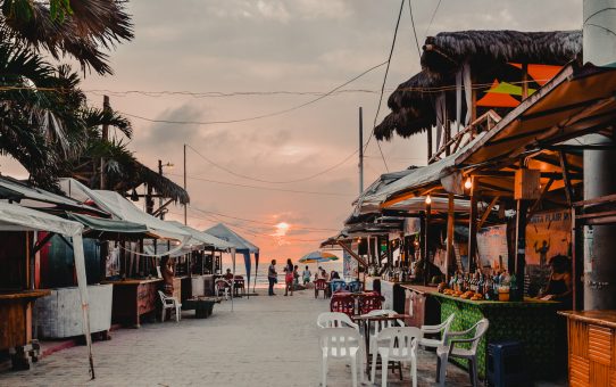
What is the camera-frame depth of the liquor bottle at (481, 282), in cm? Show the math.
Opposite edges: (481, 272), (481, 294)
Actual size parallel to the image plane ≈ 31.7 cm
Size in pixels = 294 − 272 = 22 px
Focal length ≈ 620 px
Depth = focal length × actual size / size in pixels = 620 × 31.7 / 22 = 893.4 cm
